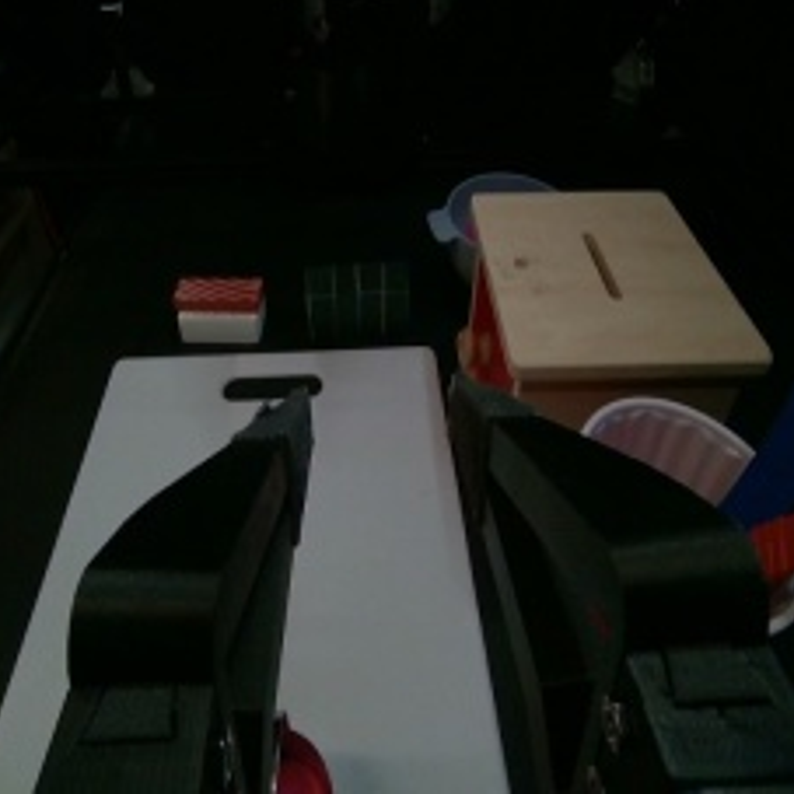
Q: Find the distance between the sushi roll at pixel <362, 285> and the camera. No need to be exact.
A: 47 cm
